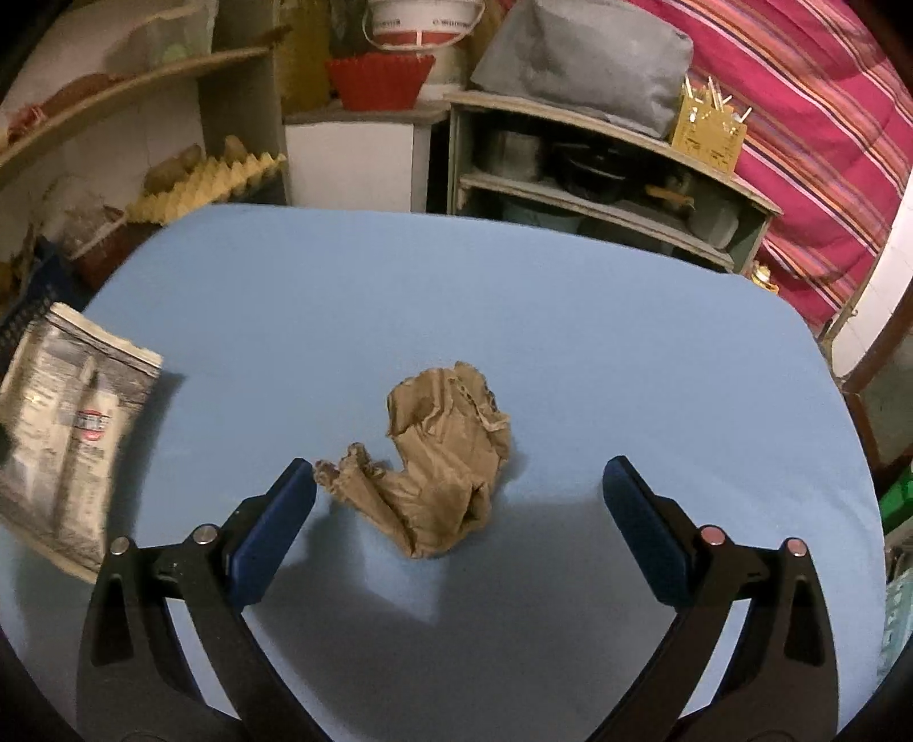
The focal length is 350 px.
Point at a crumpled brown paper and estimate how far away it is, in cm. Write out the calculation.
Position in the image: (440, 463)
Opposite edges: (388, 417), (488, 519)
Size in the image = sqrt((488 - 388)^2 + (519 - 417)^2) = 143 px
True size: about 4.4 cm
Depth = focal length * true size / size in the image = 350 * 4.4 / 143 = 10.8 cm
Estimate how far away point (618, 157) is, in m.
0.651
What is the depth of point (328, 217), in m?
0.247
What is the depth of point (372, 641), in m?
0.089
